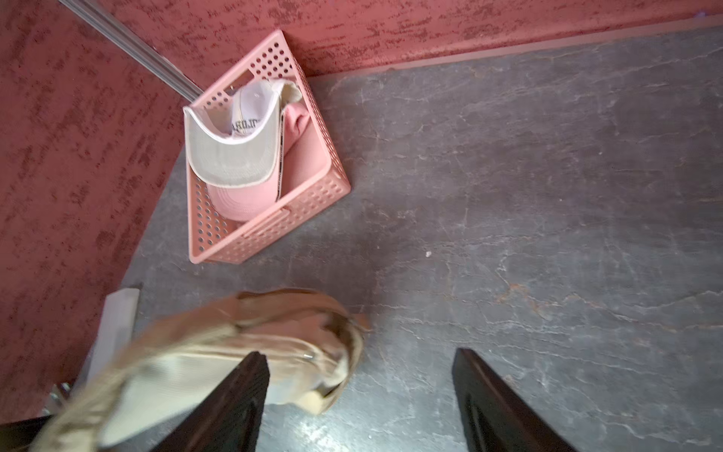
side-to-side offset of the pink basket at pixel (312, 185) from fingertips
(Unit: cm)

left: 6 cm

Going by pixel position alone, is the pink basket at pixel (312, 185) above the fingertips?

yes

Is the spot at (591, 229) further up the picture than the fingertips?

yes

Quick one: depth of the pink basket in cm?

33 cm

